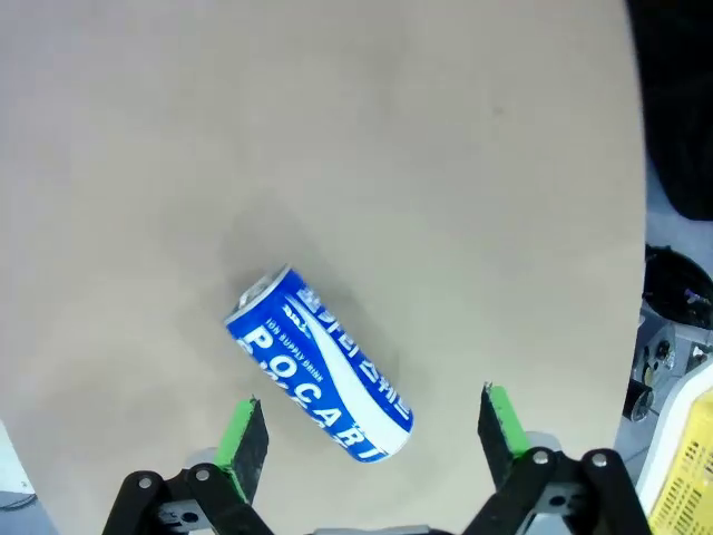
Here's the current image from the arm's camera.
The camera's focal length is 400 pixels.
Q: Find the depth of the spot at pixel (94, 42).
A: Roughly 18.8 centimeters
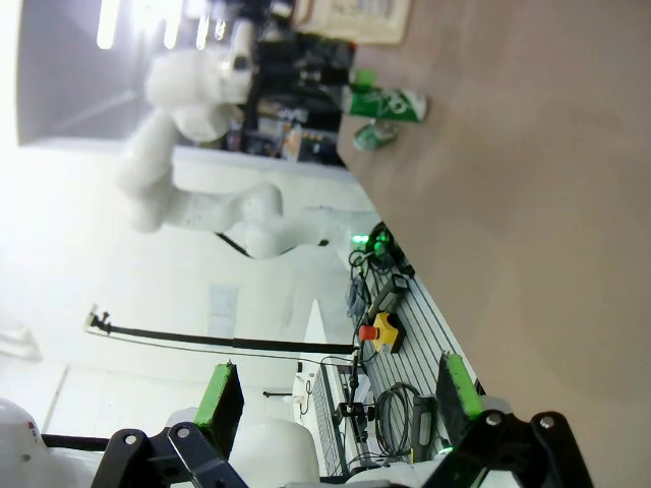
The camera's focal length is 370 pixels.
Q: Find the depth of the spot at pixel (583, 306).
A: Roughly 25.0 centimeters
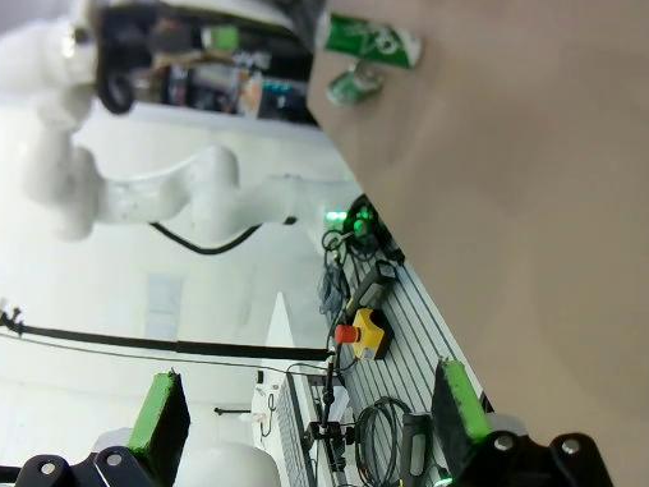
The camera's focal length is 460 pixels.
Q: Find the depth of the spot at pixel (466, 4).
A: Roughly 45.8 centimeters
